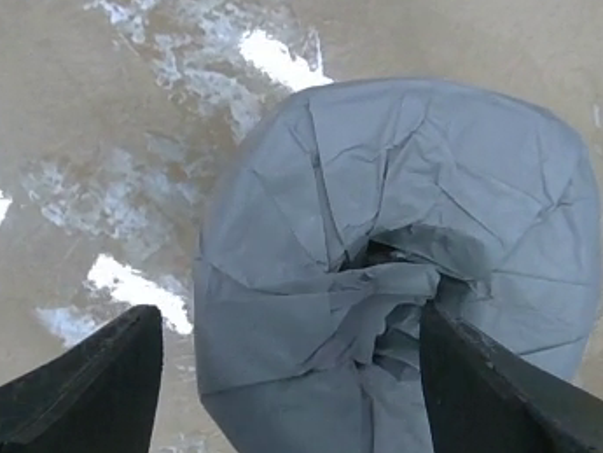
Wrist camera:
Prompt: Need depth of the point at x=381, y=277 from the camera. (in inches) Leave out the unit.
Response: 6.2

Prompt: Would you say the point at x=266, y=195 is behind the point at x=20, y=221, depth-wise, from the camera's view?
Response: No

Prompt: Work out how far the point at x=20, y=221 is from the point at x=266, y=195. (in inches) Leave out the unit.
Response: 5.7

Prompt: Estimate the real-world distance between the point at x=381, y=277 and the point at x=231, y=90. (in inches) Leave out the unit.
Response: 5.1

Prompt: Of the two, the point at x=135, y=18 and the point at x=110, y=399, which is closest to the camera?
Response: point at x=110, y=399

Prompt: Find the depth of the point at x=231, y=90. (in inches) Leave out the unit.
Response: 10.3

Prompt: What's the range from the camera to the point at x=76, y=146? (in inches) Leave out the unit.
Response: 10.2

